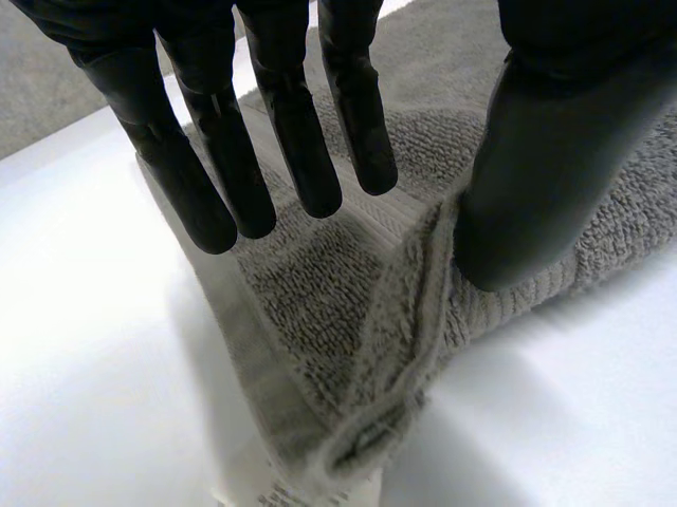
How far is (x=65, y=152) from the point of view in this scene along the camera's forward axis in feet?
1.66

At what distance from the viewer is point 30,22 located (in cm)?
52.9

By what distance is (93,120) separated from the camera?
558mm

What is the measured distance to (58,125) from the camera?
0.59 m

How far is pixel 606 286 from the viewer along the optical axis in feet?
0.70

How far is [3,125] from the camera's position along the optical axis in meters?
0.56
